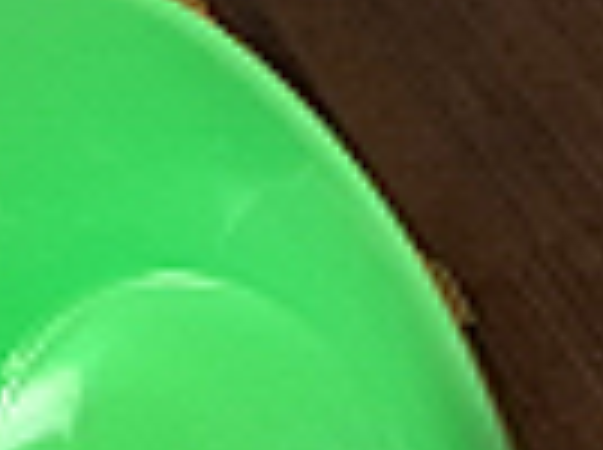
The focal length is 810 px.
Camera distance of pixel (517, 184)? Reply in plain English.
Answer:
1007 millimetres from the camera.
Camera distance of pixel (589, 31)? Reply in plain English.
Answer:
981 millimetres from the camera.
Camera distance of pixel (94, 229)? Reply in plain English.
Answer:
174 millimetres from the camera.
Camera distance of pixel (364, 256)? Reply in plain English.
Answer:
113 millimetres from the camera.
Camera distance of pixel (562, 274)? Reply in plain English.
Answer:
981 millimetres from the camera.
